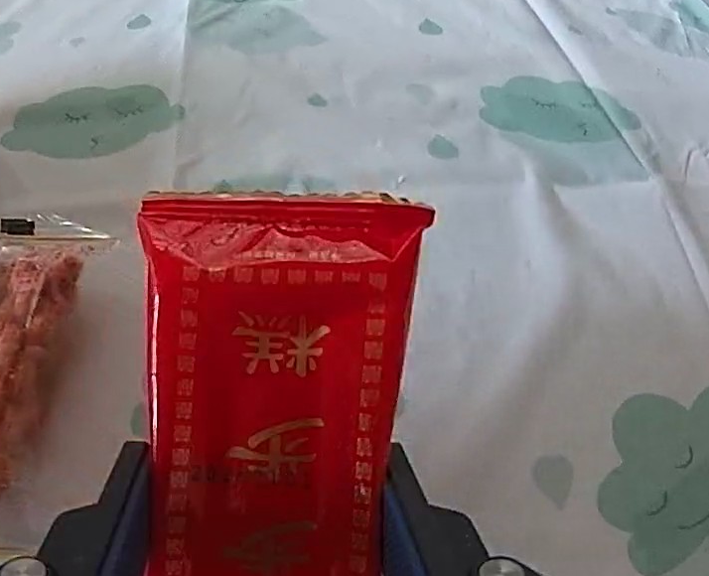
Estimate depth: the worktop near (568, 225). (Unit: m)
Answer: 0.197m.
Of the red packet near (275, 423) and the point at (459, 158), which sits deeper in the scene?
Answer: The point at (459, 158).
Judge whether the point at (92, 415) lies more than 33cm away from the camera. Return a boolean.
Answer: False
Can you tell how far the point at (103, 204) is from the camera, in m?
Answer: 0.187m.
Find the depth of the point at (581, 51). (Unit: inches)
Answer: 10.4in.
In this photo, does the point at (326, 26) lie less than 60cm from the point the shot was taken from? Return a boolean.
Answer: True
